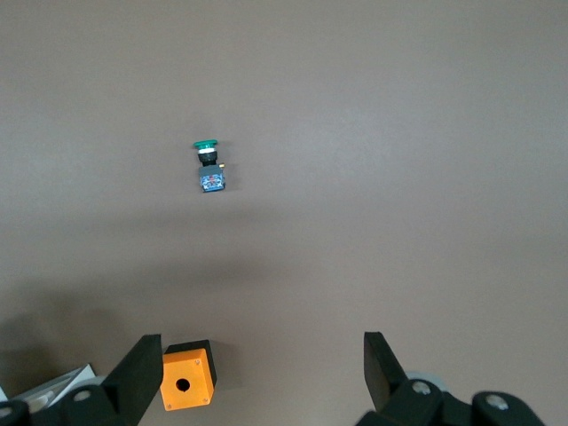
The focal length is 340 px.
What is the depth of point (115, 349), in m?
0.59
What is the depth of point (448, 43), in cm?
53.1
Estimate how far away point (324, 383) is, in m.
0.60
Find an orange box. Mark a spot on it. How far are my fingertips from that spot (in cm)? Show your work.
Where the fingertips would meet: at (263, 339), depth ~ 16.4 cm
Orange box: at (190, 377), depth ~ 53.1 cm
Ahead = object depth - fingertip depth = 53.1 - 16.4 = 36.7 cm
Right of the fingertips ~ -13.8 cm
Down from the fingertips ~ 19.4 cm
Distance = sqrt(ahead**2 + right**2 + down**2) = sqrt(36.7**2 + (-13.8)**2 + 19.4**2) = 43.7 cm
